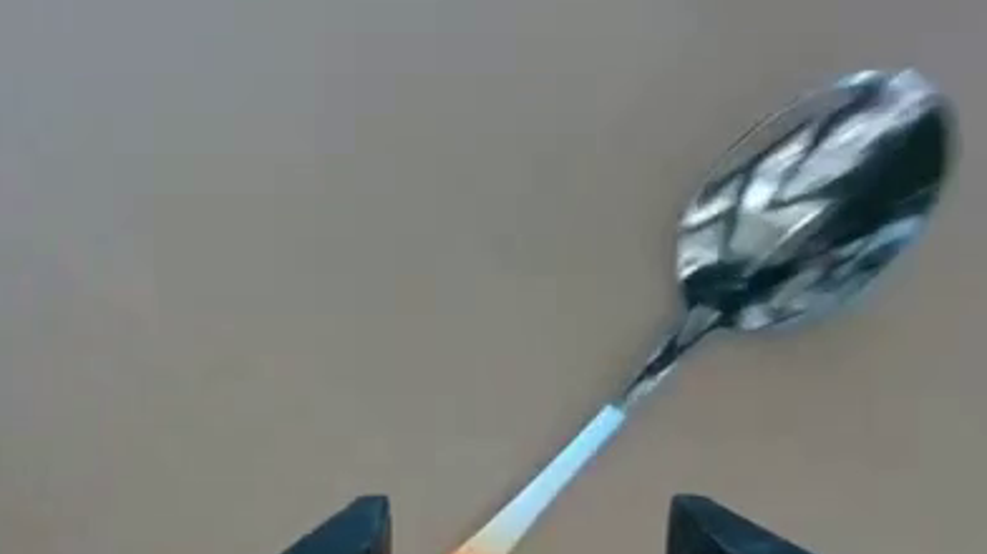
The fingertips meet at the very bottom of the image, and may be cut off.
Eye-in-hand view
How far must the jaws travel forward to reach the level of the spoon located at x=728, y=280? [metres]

0.063 metres

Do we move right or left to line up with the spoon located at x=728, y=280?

Right

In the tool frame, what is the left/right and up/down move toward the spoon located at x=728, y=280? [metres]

Right 0.040 metres, up 0.022 metres

